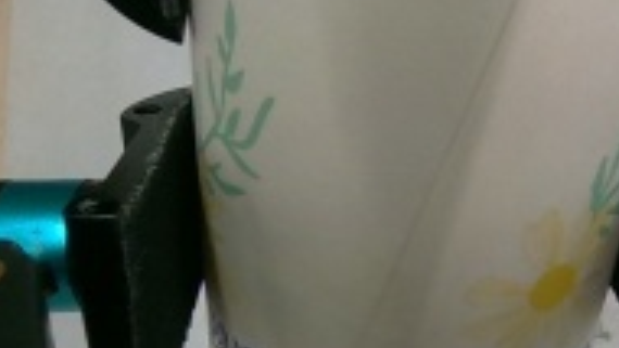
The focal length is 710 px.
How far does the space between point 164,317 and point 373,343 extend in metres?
0.021

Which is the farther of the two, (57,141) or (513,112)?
(57,141)

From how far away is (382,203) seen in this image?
6.1 centimetres

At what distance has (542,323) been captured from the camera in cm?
6.8

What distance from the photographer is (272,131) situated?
6.2cm

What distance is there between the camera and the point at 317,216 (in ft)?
0.207

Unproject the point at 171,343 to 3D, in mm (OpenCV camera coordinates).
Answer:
(-14, 17, 73)

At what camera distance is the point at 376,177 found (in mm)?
60

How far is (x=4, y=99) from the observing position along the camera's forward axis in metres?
0.214

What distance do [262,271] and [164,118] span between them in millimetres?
22

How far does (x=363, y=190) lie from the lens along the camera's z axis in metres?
0.061

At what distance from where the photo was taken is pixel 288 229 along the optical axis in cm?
6.5

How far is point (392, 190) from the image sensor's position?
6.0 centimetres

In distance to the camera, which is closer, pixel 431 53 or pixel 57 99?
pixel 431 53

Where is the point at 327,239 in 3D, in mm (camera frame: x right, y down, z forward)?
(2, 6, 64)

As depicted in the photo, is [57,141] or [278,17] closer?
[278,17]

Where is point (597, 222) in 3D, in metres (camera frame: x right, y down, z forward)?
(0.027, 0.005, 0.066)

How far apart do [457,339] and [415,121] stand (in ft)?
0.074

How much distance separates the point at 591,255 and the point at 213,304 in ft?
0.136
